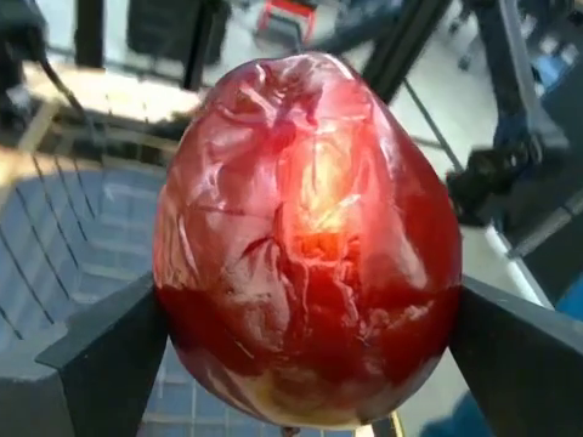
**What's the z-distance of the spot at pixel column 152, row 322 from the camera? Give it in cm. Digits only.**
8.9

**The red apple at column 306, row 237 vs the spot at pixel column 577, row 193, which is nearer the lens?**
red apple at column 306, row 237

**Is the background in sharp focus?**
No, the background is blurry.

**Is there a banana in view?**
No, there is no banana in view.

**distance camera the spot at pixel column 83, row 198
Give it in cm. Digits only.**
36.3

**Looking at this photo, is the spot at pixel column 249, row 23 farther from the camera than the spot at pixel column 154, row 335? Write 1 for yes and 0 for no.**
1

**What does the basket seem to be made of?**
It seems to be made of metal wire.

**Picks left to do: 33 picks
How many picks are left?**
There are 33 picks left.

